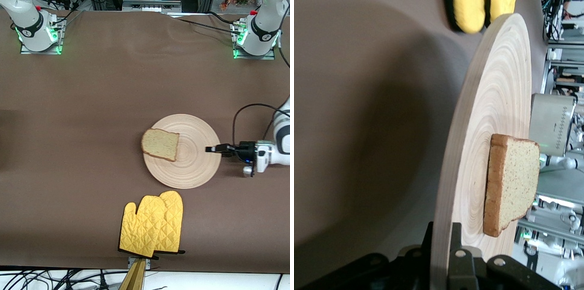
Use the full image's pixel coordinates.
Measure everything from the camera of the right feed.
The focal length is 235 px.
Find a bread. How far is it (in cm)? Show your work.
Location: (511, 181)
Endpoints: (506, 227), (516, 138)
Apparent size = √((516 - 506)² + (227 - 138)²) = 90 px
True size ≈ 10.5 cm
Distance from the camera = focal length · true size / apparent size = 235 · 10.5 / 90 = 27.4 cm
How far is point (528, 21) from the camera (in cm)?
66.2
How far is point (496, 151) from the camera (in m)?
0.246
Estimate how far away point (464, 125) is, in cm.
10.7
